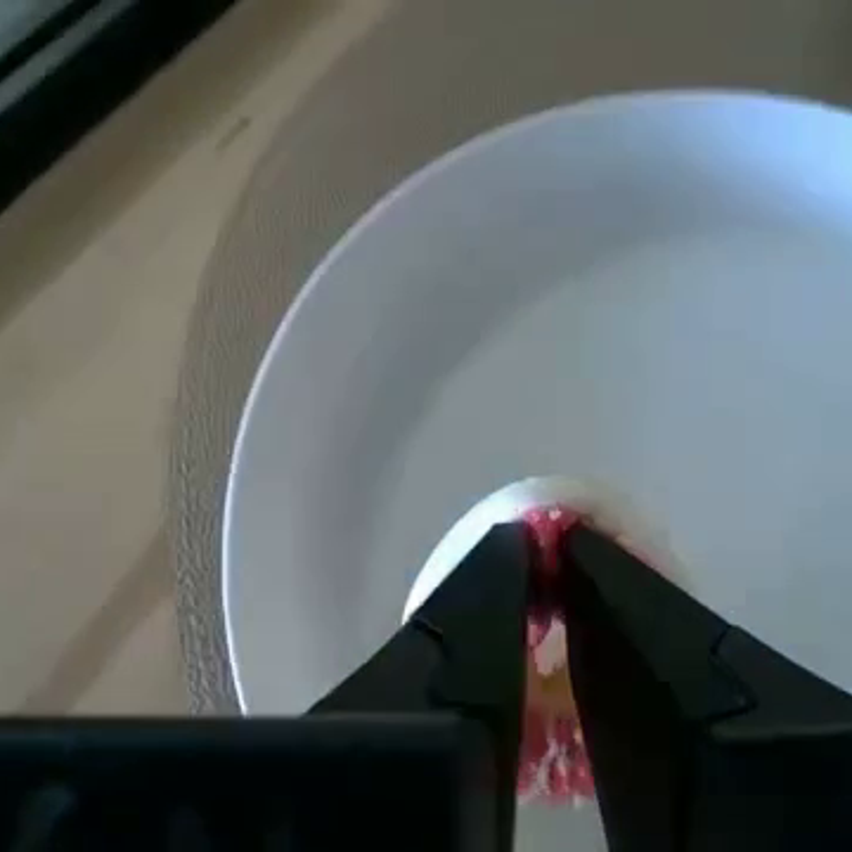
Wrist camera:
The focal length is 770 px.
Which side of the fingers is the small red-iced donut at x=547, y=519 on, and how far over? 0.001m to the left
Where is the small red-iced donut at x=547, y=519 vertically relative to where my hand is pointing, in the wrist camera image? 0.006m up
